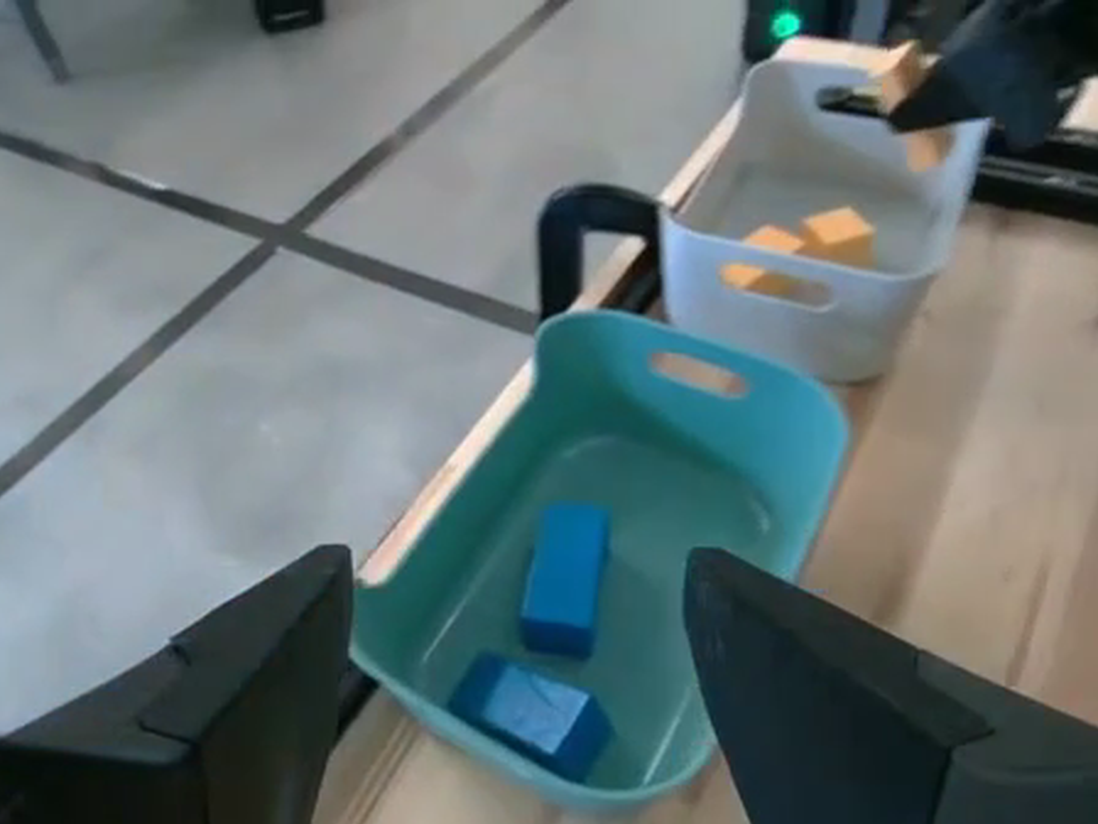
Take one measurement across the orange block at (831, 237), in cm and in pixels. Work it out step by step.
Real span ≈ 4.0 cm
Endpoints: (802, 237), (873, 237)
Span in pixels = 873 - 802 = 71 px
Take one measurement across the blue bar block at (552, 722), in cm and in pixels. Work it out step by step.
Real span ≈ 6.5 cm
Endpoints: (466, 672), (601, 751)
Span in pixels = sqrt((601 - 466)^2 + (751 - 672)^2) = 156 px
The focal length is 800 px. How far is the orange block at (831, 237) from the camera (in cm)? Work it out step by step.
Depth = focal length * real span / span in pixels = 800 * 4.0 / 71 = 45.1 cm
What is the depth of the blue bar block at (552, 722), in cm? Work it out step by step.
Depth = focal length * real span / span in pixels = 800 * 6.5 / 156 = 33.3 cm
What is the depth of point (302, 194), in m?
2.143
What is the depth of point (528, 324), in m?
1.708
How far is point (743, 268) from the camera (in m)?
0.409
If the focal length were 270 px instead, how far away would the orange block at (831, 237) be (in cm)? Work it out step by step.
Depth = focal length * real span / span in pixels = 270 * 4.0 / 71 = 15.2 cm
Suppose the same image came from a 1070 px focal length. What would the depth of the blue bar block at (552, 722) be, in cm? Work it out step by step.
Depth = focal length * real span / span in pixels = 1070 * 6.5 / 156 = 44.6 cm
